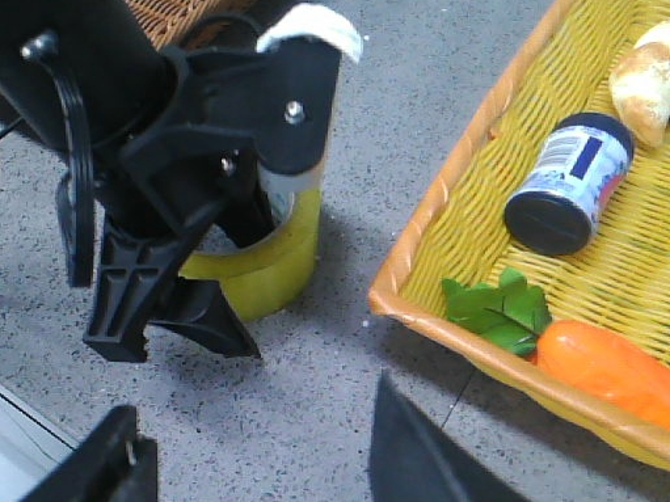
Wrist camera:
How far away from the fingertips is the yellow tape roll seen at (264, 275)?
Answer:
approx. 8.9 inches
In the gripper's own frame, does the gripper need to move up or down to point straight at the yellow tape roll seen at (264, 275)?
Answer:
down
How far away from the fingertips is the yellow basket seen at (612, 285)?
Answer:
approx. 12.5 inches
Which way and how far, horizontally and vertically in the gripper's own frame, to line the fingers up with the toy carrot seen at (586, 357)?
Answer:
right: 5.9 inches / down: 2.7 inches
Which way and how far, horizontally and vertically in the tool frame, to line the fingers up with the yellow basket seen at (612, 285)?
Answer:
right: 7.8 inches / down: 2.5 inches
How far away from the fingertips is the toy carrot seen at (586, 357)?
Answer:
approx. 9.2 inches
